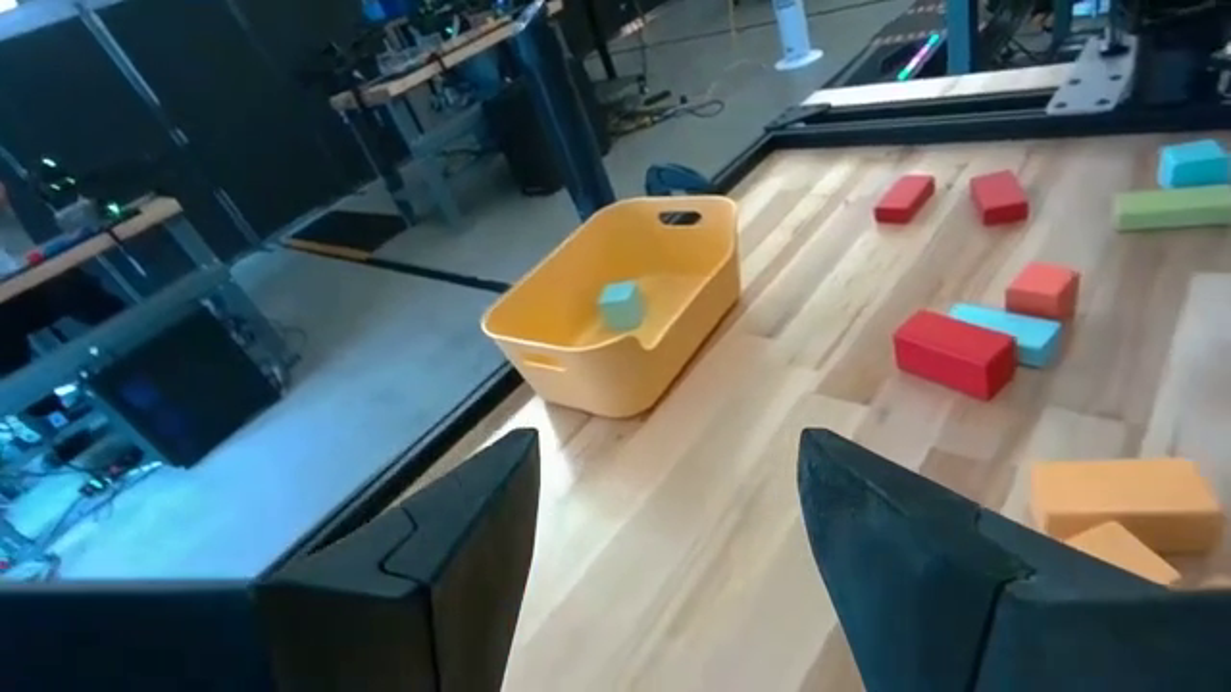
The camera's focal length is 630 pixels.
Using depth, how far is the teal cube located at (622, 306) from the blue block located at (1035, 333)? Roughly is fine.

Around 30 centimetres.

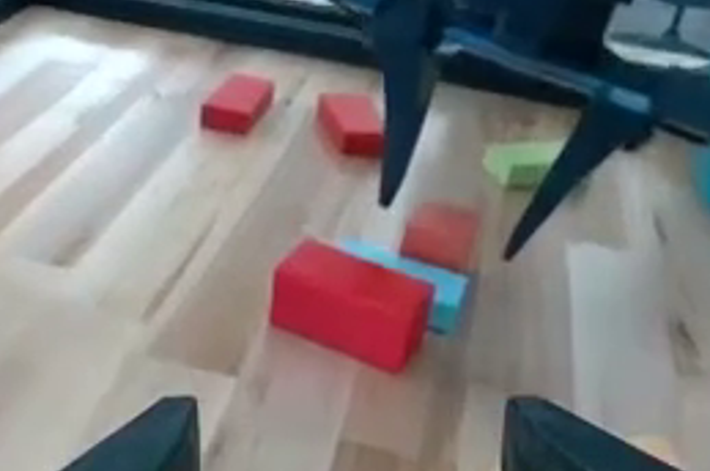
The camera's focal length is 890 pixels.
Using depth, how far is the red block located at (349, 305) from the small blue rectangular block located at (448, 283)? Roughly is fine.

Around 6 centimetres.

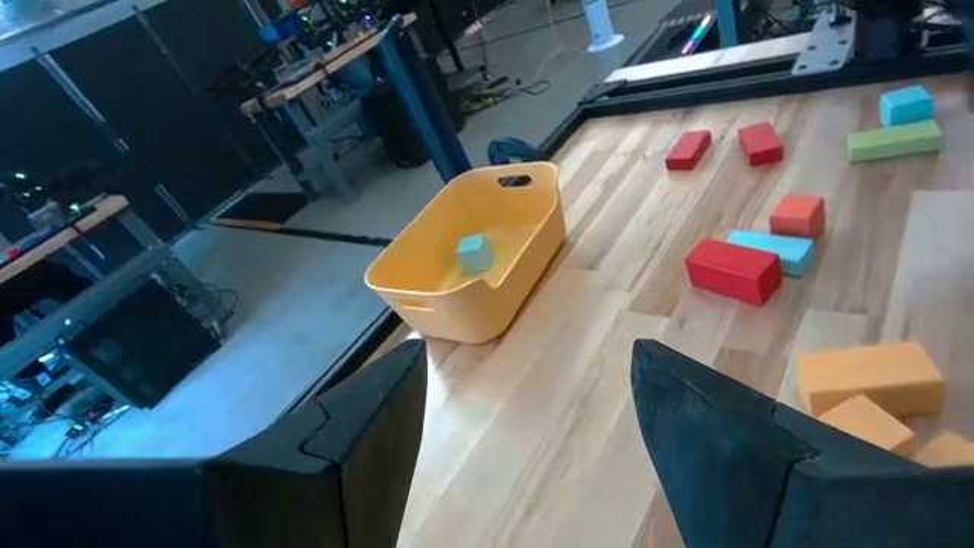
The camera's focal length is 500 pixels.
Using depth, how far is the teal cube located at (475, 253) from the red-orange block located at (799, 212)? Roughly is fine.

Around 30 centimetres.

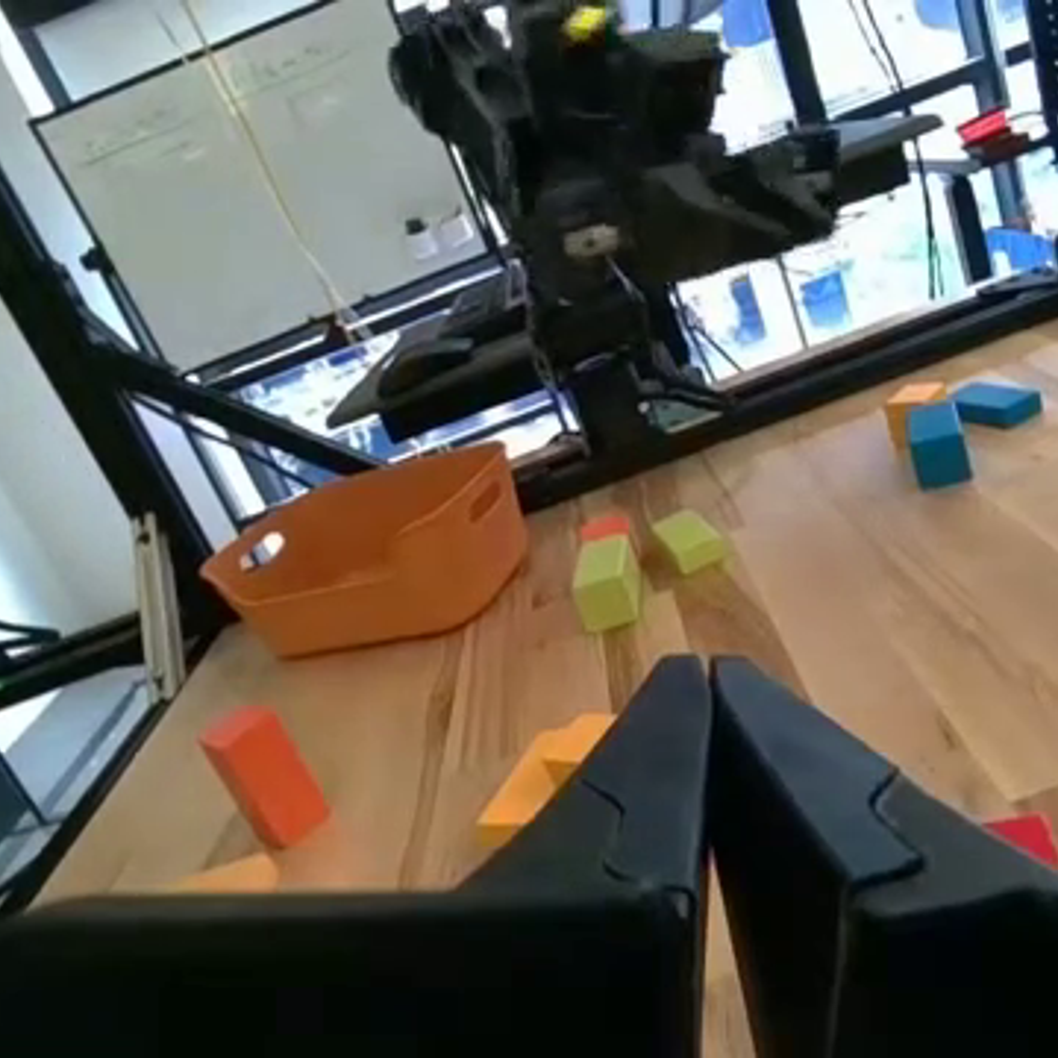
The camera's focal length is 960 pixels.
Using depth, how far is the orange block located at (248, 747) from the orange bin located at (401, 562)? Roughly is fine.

Around 17 centimetres.

